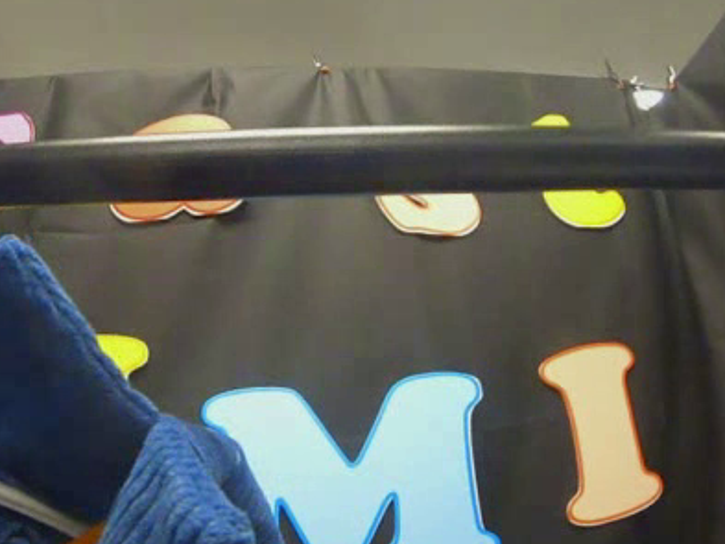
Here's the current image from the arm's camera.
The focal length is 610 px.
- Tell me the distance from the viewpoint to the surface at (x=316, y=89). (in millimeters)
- Approx. 1073 millimeters
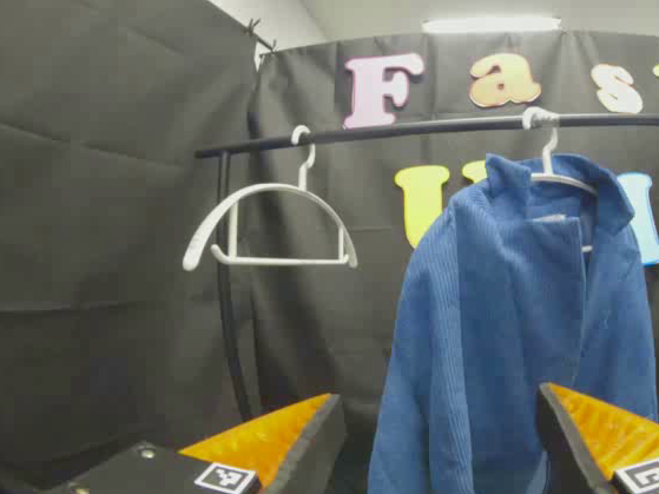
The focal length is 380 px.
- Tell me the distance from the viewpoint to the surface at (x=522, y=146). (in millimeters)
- Approx. 986 millimeters
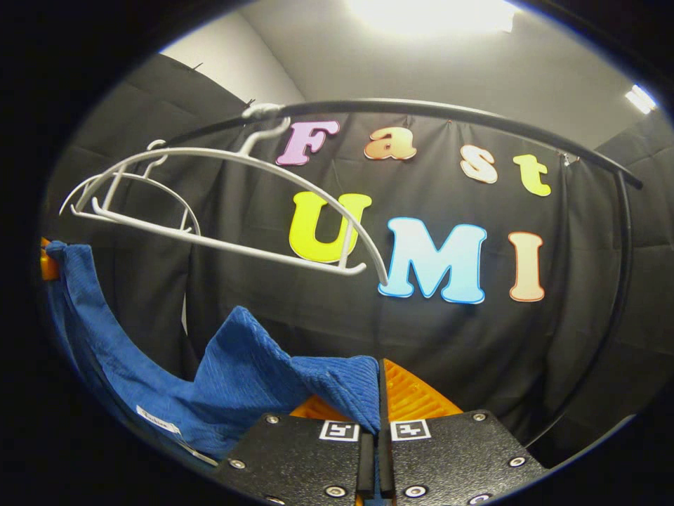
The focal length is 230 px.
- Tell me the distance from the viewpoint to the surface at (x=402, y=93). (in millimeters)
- Approx. 1692 millimeters
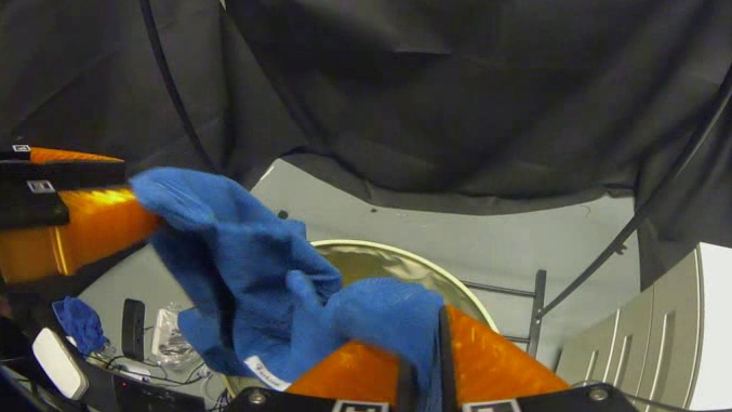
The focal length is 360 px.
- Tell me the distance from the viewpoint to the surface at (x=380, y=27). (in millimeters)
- Approx. 722 millimeters
